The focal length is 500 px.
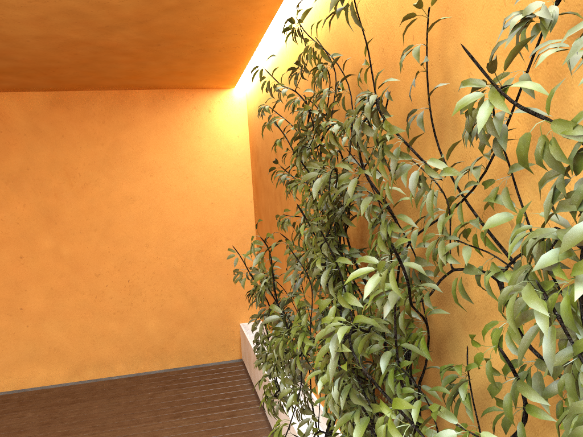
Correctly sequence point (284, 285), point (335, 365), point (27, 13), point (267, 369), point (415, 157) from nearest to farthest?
1. point (335, 365)
2. point (415, 157)
3. point (267, 369)
4. point (27, 13)
5. point (284, 285)

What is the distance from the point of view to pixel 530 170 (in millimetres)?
898

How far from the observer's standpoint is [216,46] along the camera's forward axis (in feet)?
12.9

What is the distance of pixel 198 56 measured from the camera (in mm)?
4169

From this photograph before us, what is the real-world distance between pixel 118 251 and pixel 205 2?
312 centimetres

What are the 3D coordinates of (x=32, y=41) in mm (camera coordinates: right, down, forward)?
(-1808, -1233, 3520)

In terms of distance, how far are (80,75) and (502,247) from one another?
4.29m

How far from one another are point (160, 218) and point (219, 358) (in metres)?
1.69

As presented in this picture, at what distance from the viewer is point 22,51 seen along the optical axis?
3.73 metres

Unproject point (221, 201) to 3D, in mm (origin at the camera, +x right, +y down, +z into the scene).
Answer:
(-771, -190, 5533)

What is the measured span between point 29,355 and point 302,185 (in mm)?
4264

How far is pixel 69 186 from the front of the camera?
518cm

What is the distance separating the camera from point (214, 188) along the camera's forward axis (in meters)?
5.51

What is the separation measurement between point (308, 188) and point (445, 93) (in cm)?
69

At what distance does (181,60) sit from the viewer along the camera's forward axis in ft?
14.0

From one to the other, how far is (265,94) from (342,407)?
358cm

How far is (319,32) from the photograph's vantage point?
9.26ft

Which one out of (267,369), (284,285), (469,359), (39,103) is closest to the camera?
(469,359)

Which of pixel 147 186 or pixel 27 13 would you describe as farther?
pixel 147 186

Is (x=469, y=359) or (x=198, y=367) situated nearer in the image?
(x=469, y=359)

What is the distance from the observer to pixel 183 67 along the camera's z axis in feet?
14.8

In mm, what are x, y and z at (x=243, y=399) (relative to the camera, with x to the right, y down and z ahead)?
(-426, 1620, 4524)

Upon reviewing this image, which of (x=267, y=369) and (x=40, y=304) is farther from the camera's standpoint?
(x=40, y=304)
